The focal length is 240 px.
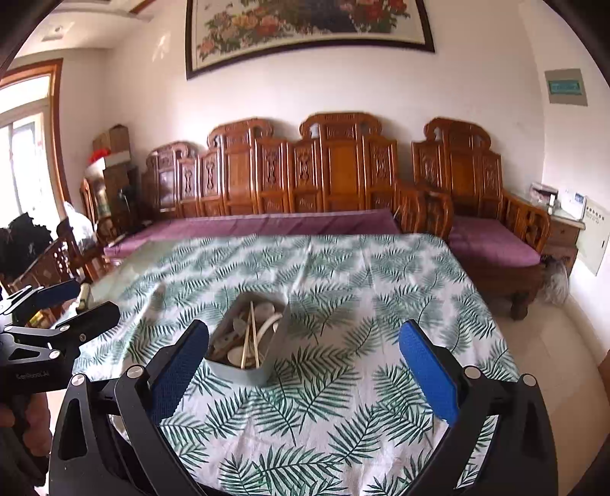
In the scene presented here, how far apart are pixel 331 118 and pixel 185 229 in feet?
3.967

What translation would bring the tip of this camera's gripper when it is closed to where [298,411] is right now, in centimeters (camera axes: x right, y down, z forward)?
(-0.9, 20.8, 18.8)

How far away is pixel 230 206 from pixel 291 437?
1.554m

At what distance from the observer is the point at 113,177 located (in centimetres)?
145.6

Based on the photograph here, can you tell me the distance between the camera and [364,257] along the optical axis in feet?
2.369

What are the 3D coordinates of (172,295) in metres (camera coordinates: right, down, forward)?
(-0.391, 0.113, 0.618)

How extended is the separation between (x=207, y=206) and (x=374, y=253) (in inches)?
53.67

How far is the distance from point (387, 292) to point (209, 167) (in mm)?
1546

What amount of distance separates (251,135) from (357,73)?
833 millimetres

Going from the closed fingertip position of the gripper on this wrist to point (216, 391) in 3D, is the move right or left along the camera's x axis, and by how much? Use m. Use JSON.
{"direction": "left", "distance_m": 0.157}

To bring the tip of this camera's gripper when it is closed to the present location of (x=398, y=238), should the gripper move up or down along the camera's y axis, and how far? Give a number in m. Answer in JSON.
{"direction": "up", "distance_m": 0.106}

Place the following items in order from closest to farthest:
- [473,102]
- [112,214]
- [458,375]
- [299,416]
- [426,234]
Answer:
[458,375]
[299,416]
[426,234]
[473,102]
[112,214]

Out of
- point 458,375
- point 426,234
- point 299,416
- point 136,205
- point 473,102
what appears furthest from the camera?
point 136,205

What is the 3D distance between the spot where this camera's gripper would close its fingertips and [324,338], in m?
0.353

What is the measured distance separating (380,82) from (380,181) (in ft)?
2.223

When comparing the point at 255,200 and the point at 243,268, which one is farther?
the point at 255,200

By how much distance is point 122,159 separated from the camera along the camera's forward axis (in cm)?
152.0

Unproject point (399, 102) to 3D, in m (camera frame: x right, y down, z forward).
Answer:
(0.616, -0.993, 1.176)

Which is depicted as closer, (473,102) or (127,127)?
(473,102)

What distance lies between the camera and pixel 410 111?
1.188 m

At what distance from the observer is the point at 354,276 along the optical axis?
2.094 ft

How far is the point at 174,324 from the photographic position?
1.673ft

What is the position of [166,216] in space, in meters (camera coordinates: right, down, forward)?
(-1.176, -0.349, 1.743)

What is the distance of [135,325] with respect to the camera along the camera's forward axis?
0.496 metres

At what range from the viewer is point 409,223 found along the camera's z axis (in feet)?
3.362

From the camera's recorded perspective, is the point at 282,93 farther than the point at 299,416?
Yes

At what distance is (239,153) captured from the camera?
1.485m
